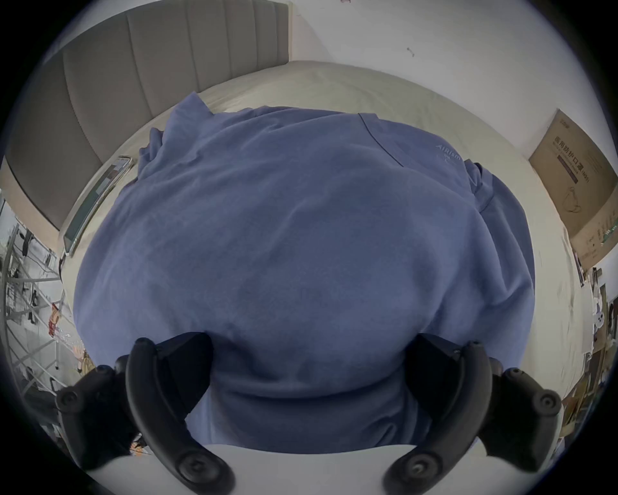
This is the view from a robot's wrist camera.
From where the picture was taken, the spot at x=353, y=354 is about 0.108 meters away.
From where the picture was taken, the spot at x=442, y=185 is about 0.154 meters away.
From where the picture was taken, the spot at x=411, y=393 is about 0.098 meters away.
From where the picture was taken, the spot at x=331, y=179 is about 0.160 meters away.
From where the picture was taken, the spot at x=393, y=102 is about 0.266 meters away.
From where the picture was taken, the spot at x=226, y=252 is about 0.141 meters away.
